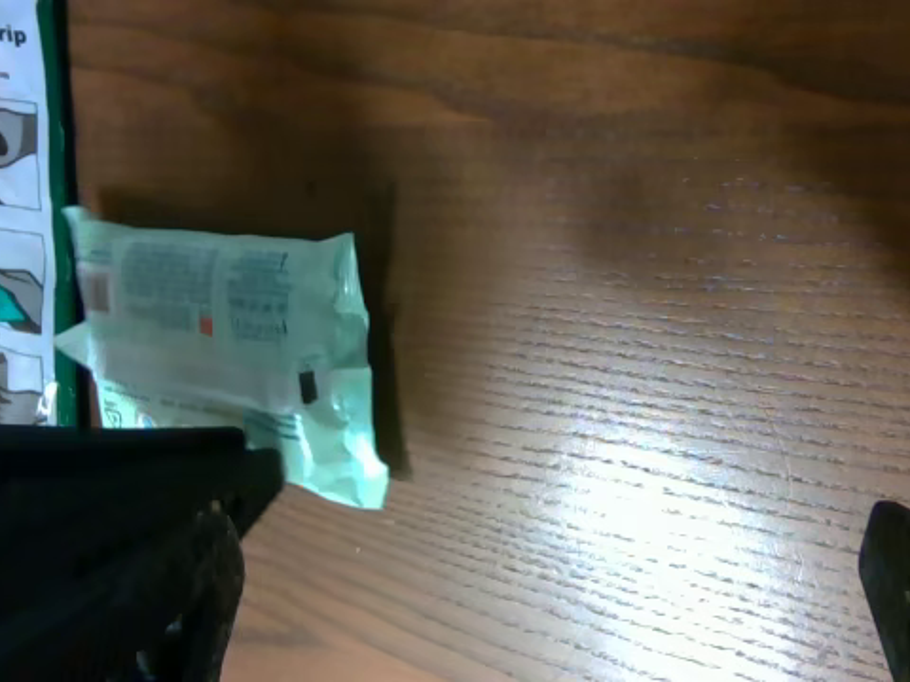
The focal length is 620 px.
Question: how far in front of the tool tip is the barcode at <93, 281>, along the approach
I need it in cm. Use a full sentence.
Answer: Moving straight along its axis, the tool tip reaches the level of the barcode at <93, 281> after 12.1 cm.

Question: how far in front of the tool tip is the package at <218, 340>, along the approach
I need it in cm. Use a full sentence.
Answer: Moving straight along its axis, the tool tip reaches the level of the package at <218, 340> after 9.4 cm.

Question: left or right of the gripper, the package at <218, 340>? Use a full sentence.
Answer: The lateral correction needed for the package at <218, 340> is to the left.

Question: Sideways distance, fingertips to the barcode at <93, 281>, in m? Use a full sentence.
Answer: The lateral offset of the barcode at <93, 281> from the gripper fingertips is 0.150 m left.

